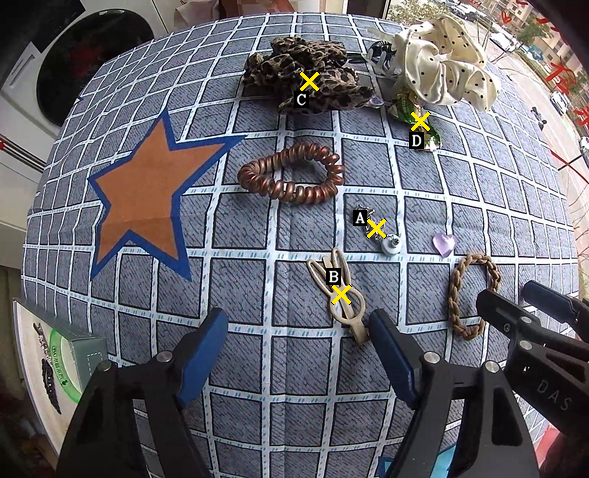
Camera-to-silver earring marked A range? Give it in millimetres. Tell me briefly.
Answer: 129 millimetres.
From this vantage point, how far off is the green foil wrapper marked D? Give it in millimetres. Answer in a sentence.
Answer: The green foil wrapper marked D sits about 136 millimetres away.
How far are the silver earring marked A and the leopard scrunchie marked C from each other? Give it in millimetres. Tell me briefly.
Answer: approx 103 millimetres
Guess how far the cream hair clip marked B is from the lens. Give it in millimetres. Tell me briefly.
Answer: The depth is 122 millimetres.
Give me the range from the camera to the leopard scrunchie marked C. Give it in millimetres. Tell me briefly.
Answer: It's about 115 millimetres away.
